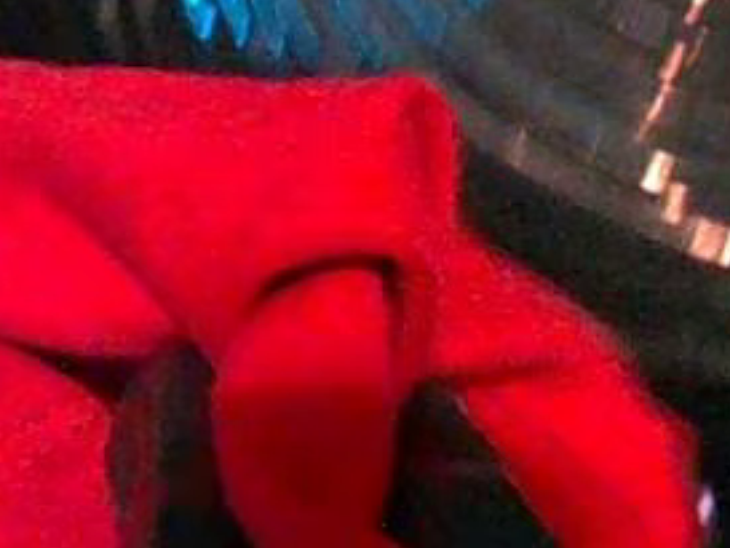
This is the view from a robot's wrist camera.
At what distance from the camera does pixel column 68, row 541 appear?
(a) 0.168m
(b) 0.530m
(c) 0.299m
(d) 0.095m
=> d
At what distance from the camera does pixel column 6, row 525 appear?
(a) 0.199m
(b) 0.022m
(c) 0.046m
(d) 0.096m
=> d
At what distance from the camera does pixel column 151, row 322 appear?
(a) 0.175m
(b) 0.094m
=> b
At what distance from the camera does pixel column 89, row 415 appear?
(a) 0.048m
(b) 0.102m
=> b
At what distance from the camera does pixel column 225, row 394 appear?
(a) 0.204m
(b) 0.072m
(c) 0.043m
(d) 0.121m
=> b
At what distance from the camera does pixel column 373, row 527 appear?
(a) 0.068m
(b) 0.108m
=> a
